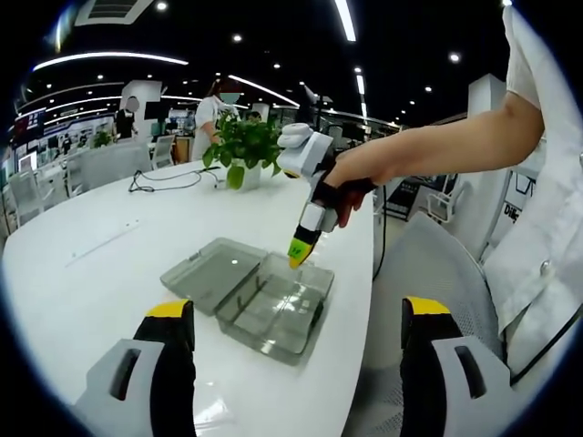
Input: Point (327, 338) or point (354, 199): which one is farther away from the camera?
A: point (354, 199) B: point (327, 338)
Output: A
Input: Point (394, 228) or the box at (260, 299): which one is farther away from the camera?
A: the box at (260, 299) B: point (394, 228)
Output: B
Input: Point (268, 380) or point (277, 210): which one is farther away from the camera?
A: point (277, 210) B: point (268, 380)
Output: A
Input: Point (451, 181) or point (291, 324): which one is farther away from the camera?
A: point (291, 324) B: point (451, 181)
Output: B
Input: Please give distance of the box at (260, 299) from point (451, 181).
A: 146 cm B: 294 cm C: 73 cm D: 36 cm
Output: B
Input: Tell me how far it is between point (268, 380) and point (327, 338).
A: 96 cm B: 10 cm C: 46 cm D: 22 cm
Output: B
